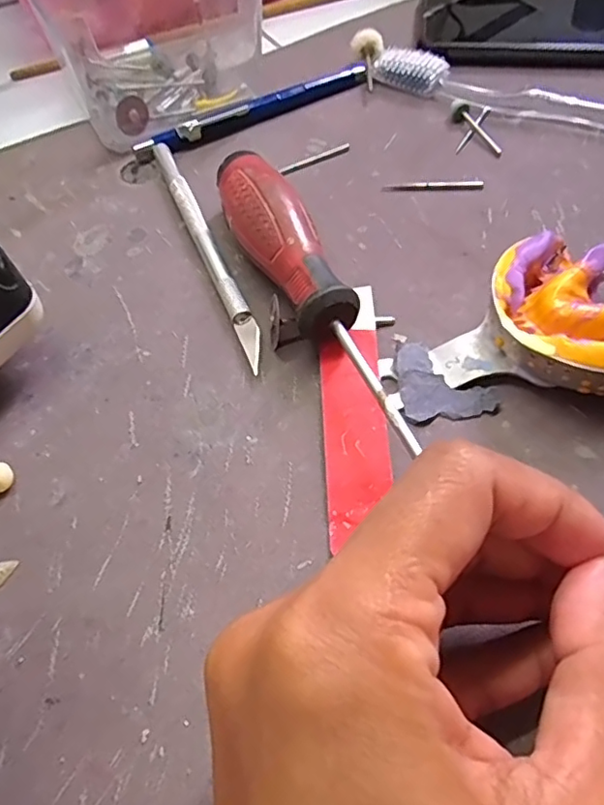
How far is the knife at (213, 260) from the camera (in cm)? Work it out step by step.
Edge pixels: (157, 144), (258, 364)
Physical size parallel to the image plane ≈ 10.0 cm
Size in the image = √((258 - 157)² + (364 - 144)²) = 242 px
Focal length ≈ 570 px
Distance = focal length × physical size / size in the image = 570 × 10.0 / 242 = 23.6 cm
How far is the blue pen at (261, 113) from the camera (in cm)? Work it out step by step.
Edge pixels: (135, 156), (364, 69)
Physical size parallel to the image plane ≈ 12.1 cm
Size in the image = √((364 - 135)² + (156 - 69)²) = 245 px
Distance = focal length × physical size / size in the image = 570 × 12.1 / 245 = 28.2 cm
